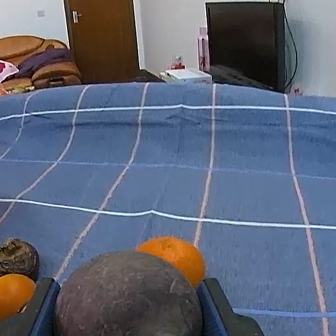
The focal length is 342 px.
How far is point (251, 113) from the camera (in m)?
0.362
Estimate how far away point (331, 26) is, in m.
1.113
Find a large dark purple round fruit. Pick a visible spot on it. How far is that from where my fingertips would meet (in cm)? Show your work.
Where the fingertips would meet: at (128, 291), depth ≈ 12.9 cm
Large dark purple round fruit: at (122, 315), depth ≈ 9.0 cm
Forward = object depth − fingertip depth = 9.0 − 12.9 = -3.9 cm
Right of the fingertips ≈ -0.2 cm
Down from the fingertips ≈ -0.4 cm
Straight-line distance = √(forward² + right² + down²) = √((-3.9)² + (-0.2)² + (-0.4)²) = 3.9 cm
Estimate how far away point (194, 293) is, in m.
0.101
